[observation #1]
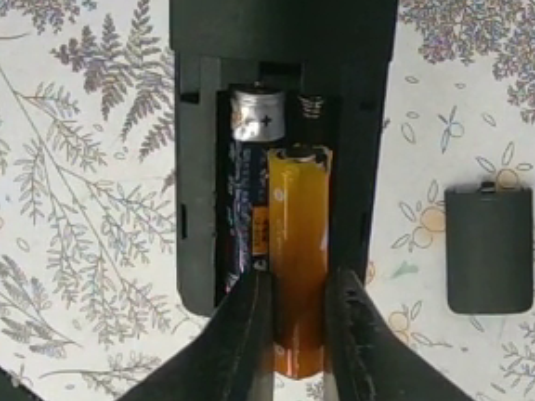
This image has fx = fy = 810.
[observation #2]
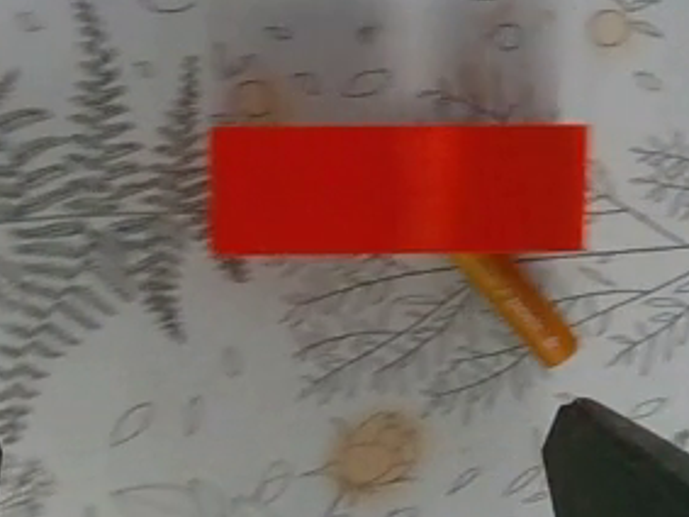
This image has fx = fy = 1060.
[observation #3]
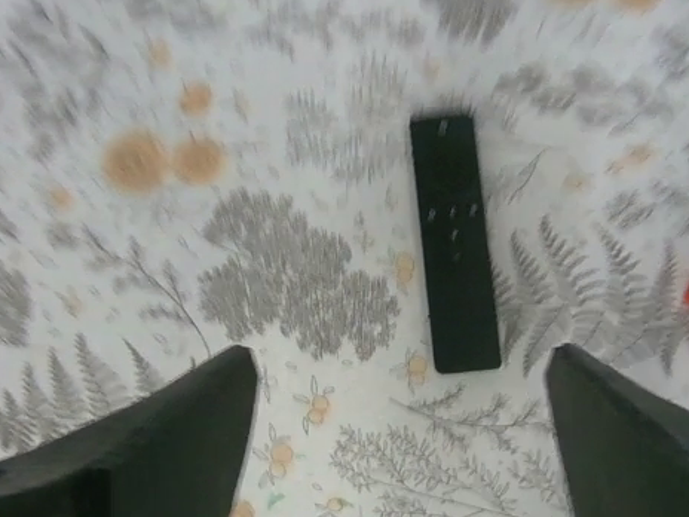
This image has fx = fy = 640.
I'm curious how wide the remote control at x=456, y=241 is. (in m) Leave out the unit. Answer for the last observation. 0.037
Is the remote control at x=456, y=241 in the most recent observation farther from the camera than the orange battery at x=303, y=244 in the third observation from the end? yes
